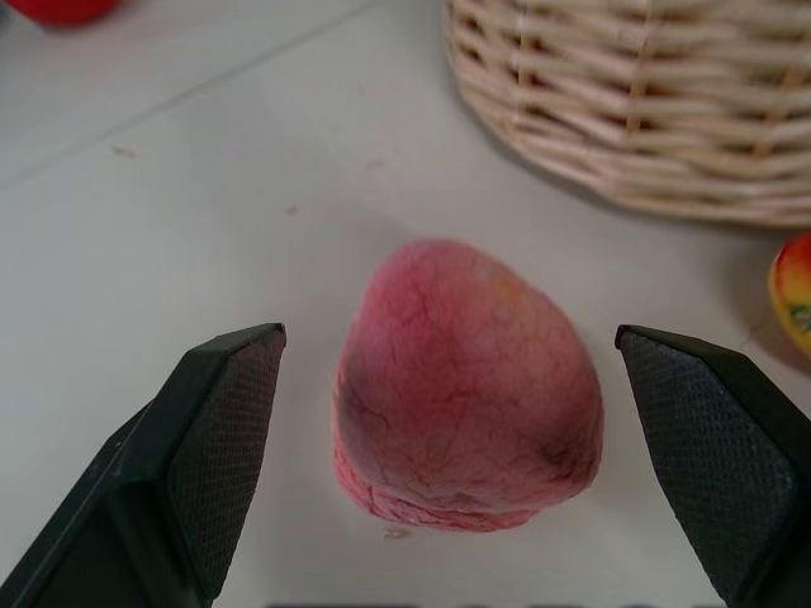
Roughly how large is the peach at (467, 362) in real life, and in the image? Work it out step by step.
True span ≈ 6.1 cm
Opposite edges: (467, 245), (467, 530)
Span in the image = 530 - 245 = 285 px
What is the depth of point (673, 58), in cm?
11.4
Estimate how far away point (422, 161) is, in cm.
19.0
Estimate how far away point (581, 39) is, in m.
0.12
